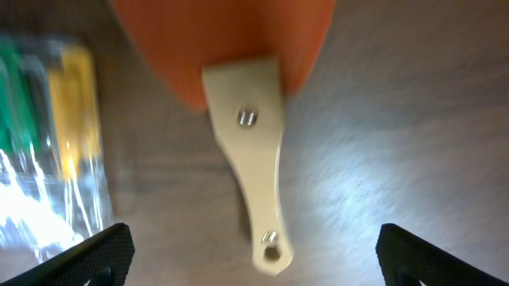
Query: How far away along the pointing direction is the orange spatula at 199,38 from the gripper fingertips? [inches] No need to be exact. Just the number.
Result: 2
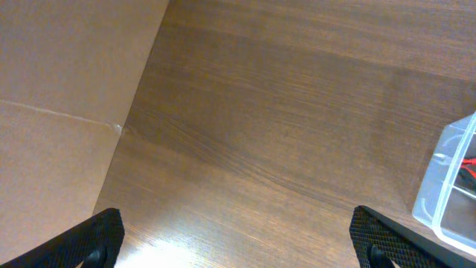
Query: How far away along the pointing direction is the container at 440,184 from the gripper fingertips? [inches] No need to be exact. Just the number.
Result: 7
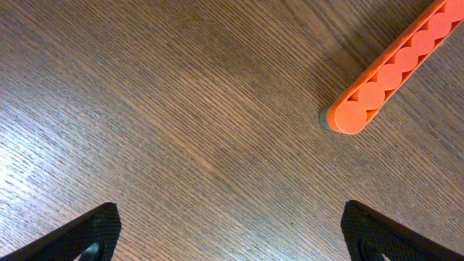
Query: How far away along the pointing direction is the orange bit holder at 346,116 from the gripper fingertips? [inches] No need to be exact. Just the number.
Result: 2
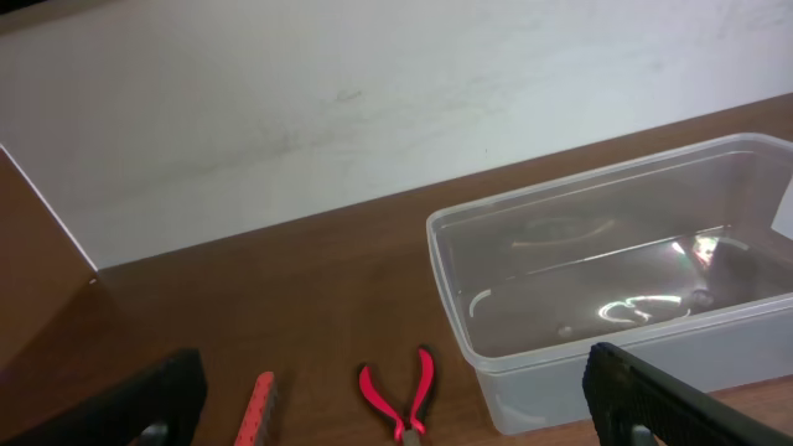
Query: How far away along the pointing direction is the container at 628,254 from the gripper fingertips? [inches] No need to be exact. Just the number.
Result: 11
